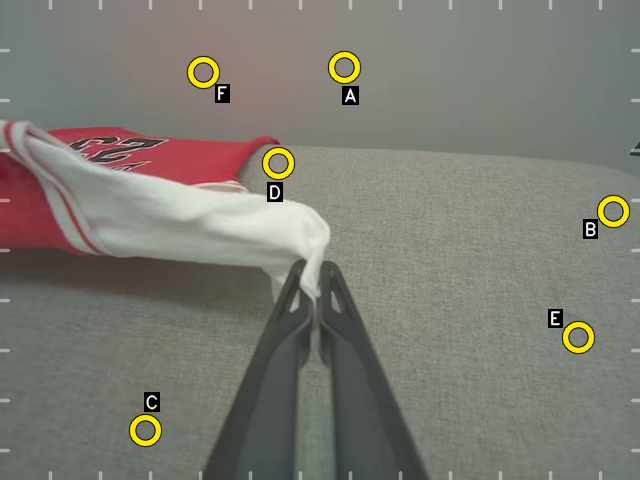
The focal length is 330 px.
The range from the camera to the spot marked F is 44 centimetres.
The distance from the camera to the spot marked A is 40 centimetres.
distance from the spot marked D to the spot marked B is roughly 26 centimetres
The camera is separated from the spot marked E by 18 centimetres.
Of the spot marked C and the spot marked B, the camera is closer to the spot marked C.
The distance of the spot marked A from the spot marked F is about 20 centimetres.
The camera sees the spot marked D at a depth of 28 centimetres.
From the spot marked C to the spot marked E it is 22 centimetres.
